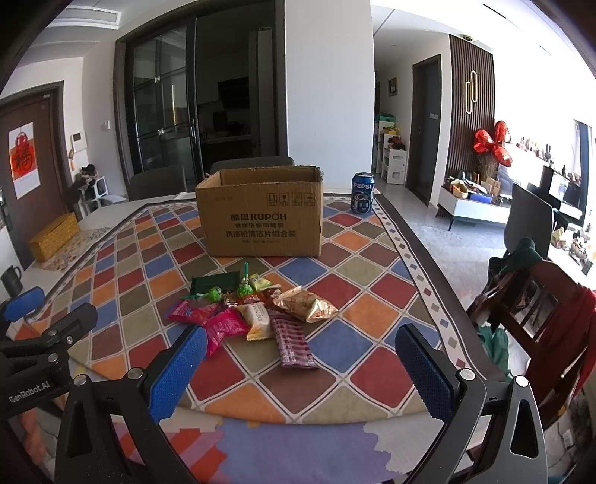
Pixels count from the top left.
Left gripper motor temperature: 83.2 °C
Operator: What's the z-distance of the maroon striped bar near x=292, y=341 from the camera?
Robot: The camera is 27.0 centimetres from the maroon striped bar near x=292, y=341.
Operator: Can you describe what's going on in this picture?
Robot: Black robot grippers with blue pads reach over a table in a home, where a pile of wrapped snacks sits in front of a cardboard box and a blue can.
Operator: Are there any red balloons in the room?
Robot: Yes, on the right.
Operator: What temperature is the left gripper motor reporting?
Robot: The left gripper motor is reporting 83.2 °C.
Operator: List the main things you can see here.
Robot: Cardboard box, drink can, snack packets, patterned tablecloth, chairs, balloons, doors, robot grippers.
